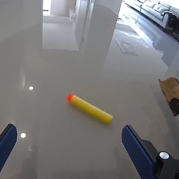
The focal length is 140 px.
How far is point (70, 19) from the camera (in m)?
0.474
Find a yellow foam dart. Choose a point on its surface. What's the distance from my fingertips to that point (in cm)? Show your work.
Where the fingertips would meet: at (69, 123), depth ≈ 13.1 cm
Yellow foam dart: at (89, 109), depth ≈ 18.8 cm
Forward = object depth - fingertip depth = 18.8 - 13.1 = 5.7 cm
Right of the fingertips ≈ 2.7 cm
Down from the fingertips ≈ -0.5 cm
Total distance = √(forward² + right² + down²) = √(5.7² + 2.7² + (-0.5)²) = 6.3 cm
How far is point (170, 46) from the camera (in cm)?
259.6
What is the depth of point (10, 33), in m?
0.354
